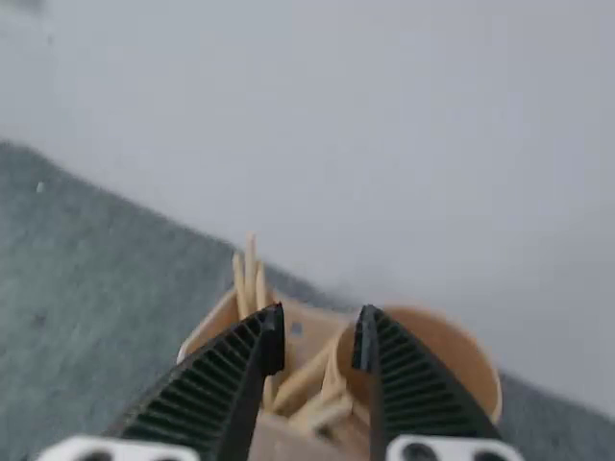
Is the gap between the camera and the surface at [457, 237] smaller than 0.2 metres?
no

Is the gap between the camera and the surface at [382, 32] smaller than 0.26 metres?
no

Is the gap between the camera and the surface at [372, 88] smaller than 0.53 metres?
yes

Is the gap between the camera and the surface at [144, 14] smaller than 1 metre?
yes

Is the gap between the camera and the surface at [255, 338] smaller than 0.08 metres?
no

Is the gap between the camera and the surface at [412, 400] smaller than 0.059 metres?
no

